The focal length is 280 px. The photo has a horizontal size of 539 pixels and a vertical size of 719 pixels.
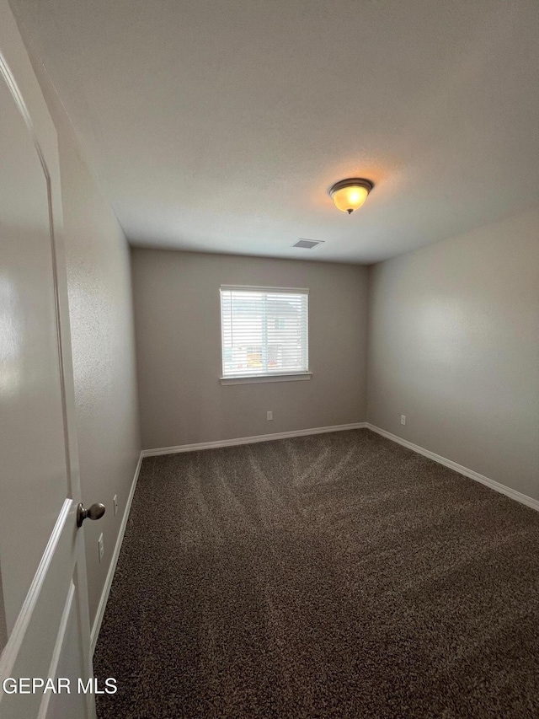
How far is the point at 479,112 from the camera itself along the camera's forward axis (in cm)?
132

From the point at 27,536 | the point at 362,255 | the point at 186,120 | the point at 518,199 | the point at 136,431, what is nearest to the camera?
the point at 27,536

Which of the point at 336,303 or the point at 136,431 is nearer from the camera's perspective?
the point at 136,431

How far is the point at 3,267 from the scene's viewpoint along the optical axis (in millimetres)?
466

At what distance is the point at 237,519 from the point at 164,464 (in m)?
1.30

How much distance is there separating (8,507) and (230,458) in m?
2.97

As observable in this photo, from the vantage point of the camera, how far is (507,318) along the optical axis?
8.16ft

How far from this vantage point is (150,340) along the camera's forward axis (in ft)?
10.8

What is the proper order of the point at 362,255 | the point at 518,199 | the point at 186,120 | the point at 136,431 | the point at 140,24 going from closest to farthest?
the point at 140,24 → the point at 186,120 → the point at 518,199 → the point at 136,431 → the point at 362,255

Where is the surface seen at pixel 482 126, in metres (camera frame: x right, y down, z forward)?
(1.05, -1.15, 1.40)

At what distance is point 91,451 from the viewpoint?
1401mm

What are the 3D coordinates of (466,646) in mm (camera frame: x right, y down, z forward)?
(906, 1319, 1311)

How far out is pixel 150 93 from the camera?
121cm

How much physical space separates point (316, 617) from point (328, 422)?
110 inches

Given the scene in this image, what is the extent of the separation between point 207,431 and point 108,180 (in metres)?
2.70

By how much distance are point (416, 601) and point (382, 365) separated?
282cm

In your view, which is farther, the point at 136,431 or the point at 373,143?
the point at 136,431

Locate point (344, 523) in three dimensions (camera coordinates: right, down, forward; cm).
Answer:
(57, 124, 215)

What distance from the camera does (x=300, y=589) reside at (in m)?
1.59

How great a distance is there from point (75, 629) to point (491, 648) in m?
1.73

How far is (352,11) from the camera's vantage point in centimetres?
92

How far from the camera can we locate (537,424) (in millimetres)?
2316

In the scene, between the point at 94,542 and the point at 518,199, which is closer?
the point at 94,542
